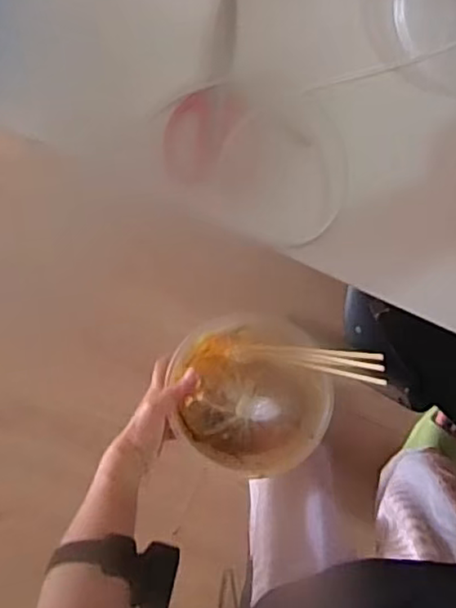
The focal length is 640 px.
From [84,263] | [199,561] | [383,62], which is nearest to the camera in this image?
[383,62]

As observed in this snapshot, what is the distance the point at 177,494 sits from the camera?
132.5cm

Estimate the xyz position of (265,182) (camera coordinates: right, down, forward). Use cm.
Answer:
(3.5, -11.4, 59.9)

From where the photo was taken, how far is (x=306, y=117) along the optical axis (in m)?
0.582

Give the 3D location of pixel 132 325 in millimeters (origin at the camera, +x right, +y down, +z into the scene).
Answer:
(-210, 48, 1424)

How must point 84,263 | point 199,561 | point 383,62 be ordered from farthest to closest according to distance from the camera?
1. point 84,263
2. point 199,561
3. point 383,62

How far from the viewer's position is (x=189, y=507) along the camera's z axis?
1323 mm

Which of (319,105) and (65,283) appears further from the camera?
(65,283)

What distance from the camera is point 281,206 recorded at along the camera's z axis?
1.964 feet

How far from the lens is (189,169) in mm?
608

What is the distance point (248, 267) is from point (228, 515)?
1.675 ft

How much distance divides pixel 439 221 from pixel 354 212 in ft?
0.275

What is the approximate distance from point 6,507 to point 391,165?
125.6 cm

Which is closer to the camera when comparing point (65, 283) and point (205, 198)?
point (205, 198)

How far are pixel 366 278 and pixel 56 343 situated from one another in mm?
1005

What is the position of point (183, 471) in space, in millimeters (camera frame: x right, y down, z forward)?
(-92, 348, 1325)

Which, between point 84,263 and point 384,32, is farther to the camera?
point 84,263

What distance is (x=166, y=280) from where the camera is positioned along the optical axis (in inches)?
54.45

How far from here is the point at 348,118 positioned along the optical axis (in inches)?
23.07

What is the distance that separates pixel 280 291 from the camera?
1.288 m

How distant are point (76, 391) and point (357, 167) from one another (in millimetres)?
1028

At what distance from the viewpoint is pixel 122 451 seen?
1.992 ft

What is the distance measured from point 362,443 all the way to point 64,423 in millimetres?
670
